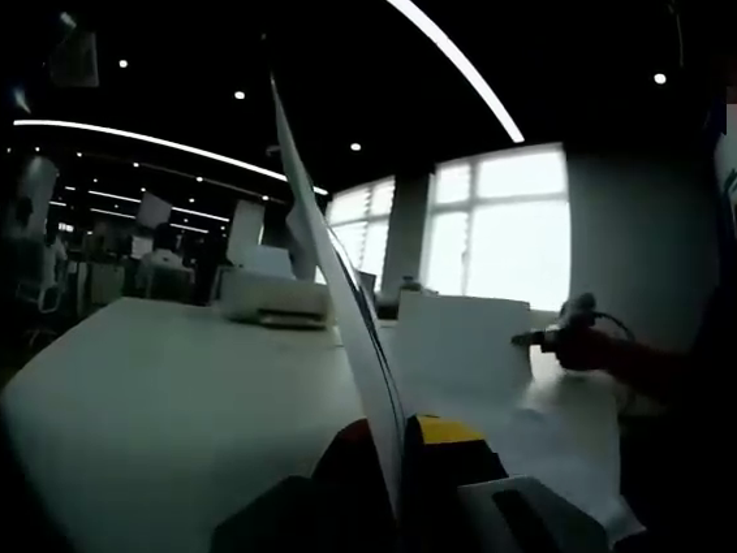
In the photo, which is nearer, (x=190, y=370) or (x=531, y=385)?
(x=190, y=370)

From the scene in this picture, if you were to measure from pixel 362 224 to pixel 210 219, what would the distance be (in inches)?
151.98

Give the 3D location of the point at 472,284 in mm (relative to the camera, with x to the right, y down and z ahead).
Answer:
(1082, 78, 2739)

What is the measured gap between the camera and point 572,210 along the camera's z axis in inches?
78.52

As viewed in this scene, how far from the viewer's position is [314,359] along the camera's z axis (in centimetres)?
46.4

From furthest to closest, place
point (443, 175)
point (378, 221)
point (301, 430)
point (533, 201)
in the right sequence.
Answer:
point (378, 221)
point (443, 175)
point (533, 201)
point (301, 430)

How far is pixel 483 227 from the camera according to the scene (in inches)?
107.20

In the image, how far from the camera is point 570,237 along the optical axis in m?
1.987

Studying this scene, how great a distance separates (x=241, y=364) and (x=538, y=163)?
10.024 feet

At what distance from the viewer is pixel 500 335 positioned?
49.0 centimetres

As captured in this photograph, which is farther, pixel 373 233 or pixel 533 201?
pixel 373 233

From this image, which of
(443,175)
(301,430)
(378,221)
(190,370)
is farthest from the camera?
(378,221)

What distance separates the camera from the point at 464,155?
299.4 centimetres

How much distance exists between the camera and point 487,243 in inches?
104.89

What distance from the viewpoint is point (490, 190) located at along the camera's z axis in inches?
107.04

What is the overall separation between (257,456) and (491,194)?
121.68 inches

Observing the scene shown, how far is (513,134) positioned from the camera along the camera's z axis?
2.085 m

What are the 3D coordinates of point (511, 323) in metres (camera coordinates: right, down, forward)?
(0.286, 0.094, 0.495)

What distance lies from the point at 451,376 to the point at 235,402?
367 millimetres

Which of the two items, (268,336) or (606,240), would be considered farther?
(606,240)

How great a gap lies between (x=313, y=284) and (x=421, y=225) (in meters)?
2.640

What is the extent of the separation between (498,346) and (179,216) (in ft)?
21.665

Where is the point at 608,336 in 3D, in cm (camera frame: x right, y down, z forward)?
(46.2, 11.4, 37.2)
